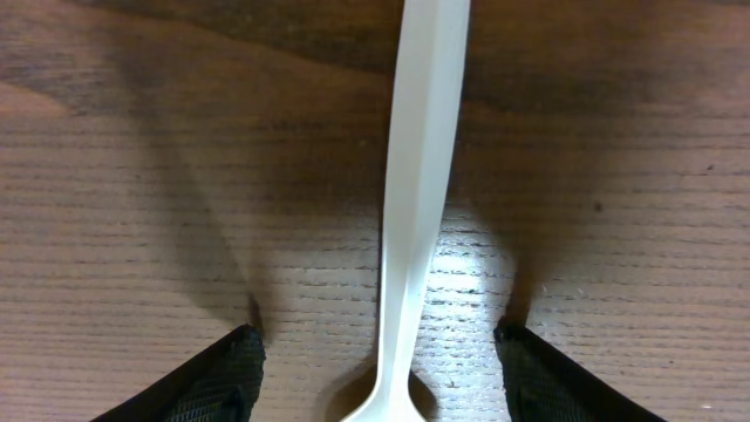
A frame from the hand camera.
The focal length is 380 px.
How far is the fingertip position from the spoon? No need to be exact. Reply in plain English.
My estimate: 72 mm.

